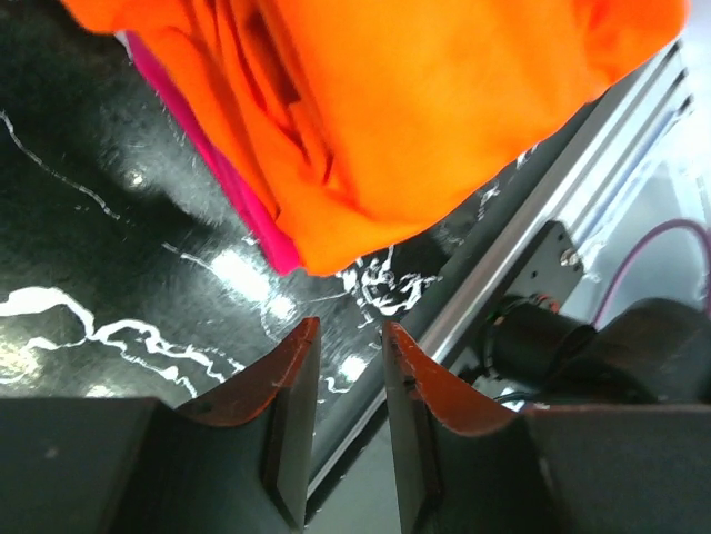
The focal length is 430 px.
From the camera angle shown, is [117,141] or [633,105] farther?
[633,105]

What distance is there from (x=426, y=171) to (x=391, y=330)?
65 mm

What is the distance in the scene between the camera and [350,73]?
0.432ft

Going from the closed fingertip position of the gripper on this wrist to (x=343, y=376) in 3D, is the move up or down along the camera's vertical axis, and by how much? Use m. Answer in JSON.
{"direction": "down", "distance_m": 0.049}

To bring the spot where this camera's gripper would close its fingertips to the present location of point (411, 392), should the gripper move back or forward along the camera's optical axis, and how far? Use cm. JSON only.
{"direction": "back", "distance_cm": 6.5}

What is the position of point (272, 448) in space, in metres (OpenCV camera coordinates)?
(-0.014, 0.030, 0.072)

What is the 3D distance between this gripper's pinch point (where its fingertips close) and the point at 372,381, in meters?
0.17

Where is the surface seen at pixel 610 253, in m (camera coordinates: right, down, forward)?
(0.243, -0.017, 0.413)

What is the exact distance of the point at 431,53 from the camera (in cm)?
14.2

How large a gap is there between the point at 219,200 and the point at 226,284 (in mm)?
44

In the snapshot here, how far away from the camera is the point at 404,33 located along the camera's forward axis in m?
0.14

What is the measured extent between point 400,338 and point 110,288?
152mm

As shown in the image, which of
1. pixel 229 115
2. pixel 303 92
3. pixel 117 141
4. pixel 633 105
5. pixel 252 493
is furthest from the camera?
pixel 633 105

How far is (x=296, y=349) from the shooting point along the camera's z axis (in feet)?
0.35

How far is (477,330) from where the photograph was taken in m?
0.32

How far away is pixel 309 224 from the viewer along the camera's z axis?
185 millimetres

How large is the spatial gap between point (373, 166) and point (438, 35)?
0.05 m

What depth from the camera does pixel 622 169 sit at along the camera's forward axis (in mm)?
391

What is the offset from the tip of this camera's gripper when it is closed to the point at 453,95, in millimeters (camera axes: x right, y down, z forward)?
(36, -81, 2)

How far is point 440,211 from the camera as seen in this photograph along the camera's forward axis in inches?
7.18

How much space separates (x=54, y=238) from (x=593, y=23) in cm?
25.4

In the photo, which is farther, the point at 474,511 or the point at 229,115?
the point at 229,115

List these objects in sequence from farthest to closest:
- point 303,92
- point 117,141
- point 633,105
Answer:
point 633,105 > point 117,141 > point 303,92

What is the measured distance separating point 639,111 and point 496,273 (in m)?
0.21

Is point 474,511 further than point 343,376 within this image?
No

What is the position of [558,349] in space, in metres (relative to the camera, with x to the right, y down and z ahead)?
(0.132, 0.051, 0.282)

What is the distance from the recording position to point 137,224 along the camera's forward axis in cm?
20.1
